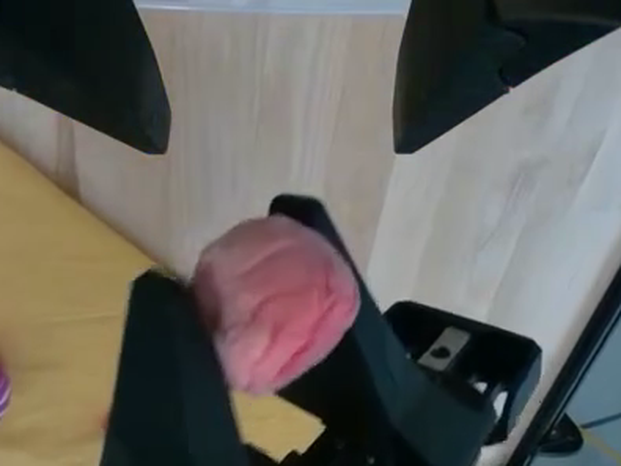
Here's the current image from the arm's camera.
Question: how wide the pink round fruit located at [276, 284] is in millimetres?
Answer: 25

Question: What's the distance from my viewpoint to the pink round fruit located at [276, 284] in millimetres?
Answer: 78

